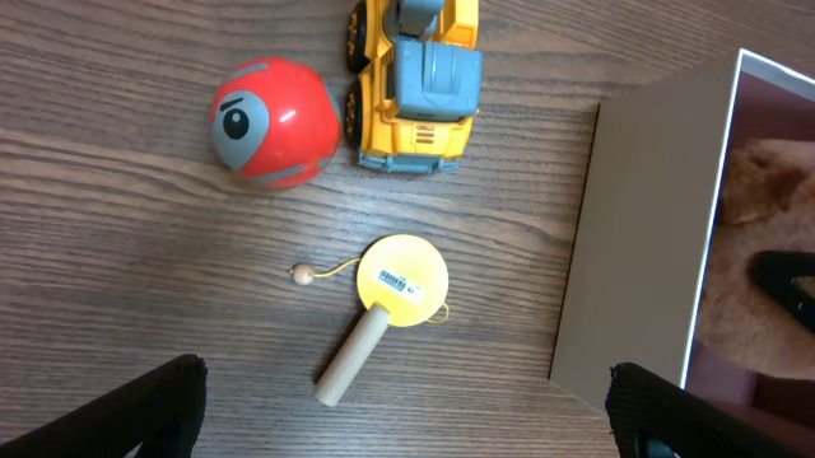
In a horizontally flipped copy of this photo, is the brown plush to the right or left of the ball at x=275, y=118? Answer: left
Reading the objects left to right like words in a sentence, does the brown plush come before or after the ball? Answer: after
